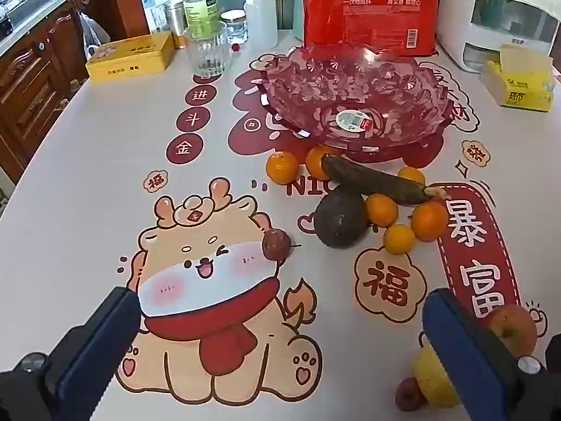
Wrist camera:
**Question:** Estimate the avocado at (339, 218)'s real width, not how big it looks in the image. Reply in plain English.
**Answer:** Somewhere near 6.3 centimetres.

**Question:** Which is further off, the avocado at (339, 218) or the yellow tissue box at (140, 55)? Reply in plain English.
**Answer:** The yellow tissue box is the farther one.

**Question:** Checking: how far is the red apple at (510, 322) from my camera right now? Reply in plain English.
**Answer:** Depth: 24.2 centimetres.

